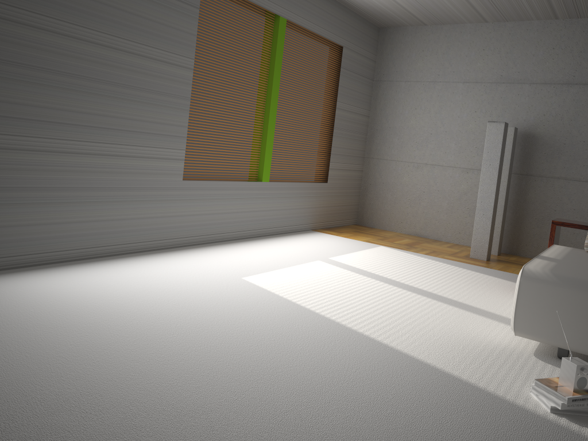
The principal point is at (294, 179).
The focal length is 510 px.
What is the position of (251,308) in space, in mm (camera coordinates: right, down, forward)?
(-282, 855, 3386)

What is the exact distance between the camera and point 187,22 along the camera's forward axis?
15.5ft

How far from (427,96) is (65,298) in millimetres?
5903

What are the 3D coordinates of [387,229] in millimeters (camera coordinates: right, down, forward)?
(1450, 769, 7886)

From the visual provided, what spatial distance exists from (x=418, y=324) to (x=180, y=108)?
2.87m

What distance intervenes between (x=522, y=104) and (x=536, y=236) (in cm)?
177

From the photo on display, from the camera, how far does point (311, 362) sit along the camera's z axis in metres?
2.62

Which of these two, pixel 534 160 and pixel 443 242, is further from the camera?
pixel 443 242

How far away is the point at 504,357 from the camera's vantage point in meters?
2.99

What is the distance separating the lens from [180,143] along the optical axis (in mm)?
4842

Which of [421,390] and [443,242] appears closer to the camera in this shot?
[421,390]

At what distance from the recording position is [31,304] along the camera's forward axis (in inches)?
118

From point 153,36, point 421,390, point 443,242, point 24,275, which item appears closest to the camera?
point 421,390

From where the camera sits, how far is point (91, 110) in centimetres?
402

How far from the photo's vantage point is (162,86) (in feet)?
15.0

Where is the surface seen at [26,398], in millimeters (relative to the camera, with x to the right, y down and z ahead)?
(-1043, 852, 1981)

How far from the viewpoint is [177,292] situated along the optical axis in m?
3.54

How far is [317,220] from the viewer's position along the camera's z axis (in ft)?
23.5

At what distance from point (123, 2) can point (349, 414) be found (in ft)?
11.6

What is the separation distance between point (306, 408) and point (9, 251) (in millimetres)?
2600

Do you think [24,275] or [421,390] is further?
[24,275]

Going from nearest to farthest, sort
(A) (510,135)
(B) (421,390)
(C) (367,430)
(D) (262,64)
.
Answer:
(C) (367,430)
(B) (421,390)
(D) (262,64)
(A) (510,135)

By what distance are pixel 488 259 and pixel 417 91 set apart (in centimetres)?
277
